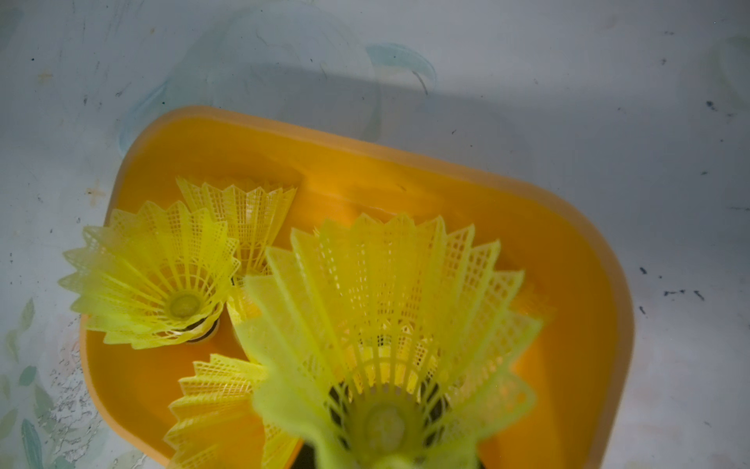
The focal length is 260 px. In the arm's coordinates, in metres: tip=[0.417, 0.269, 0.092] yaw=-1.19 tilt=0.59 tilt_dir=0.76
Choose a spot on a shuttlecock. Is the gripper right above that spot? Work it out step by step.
Shuttlecock: pixel (154, 264)
Going straight down, the gripper lands at: (408, 336)
Error right in the image: about -0.120 m
Error up in the image: about 0.042 m
Image right, in the arm's axes = (cos(yaw), sin(yaw)) = (cos(-1.19), sin(-1.19)) = (0.372, -0.928)
Image up, in the arm's axes = (-sin(yaw), cos(yaw)) = (0.928, 0.372)
Move = error right * image right + error up * image up = -0.120 * (0.372, -0.928) + 0.042 * (0.928, 0.372) = (-0.006, 0.127) m
New position = tip + move = (0.417, 0.269) + (-0.006, 0.127) = (0.411, 0.396) m
Length of the move = sqrt((-0.006)^2 + 0.127^2) = 0.127 m
Lined up (within 0.02 m)? 0.127 >= 0.02, so no
